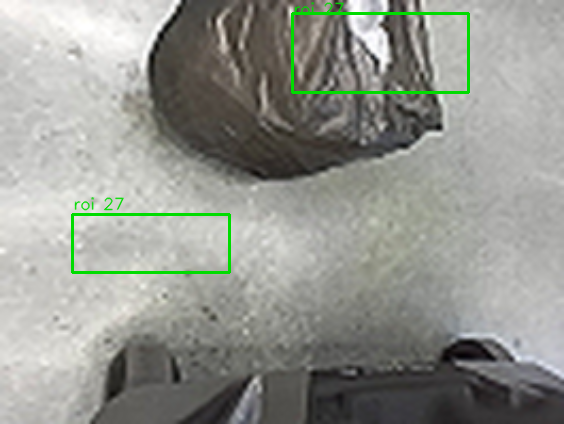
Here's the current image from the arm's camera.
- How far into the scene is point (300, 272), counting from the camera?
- roughly 0.684 m
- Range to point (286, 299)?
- roughly 0.673 m
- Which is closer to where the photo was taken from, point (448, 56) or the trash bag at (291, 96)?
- the trash bag at (291, 96)
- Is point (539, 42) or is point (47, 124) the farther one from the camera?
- point (539, 42)
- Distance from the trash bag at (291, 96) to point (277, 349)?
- roughly 0.413 m
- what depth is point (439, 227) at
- roughly 0.823 m
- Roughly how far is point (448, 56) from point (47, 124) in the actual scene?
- roughly 0.759 m
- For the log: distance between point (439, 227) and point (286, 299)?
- roughly 0.370 m
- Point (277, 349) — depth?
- roughly 0.663 m
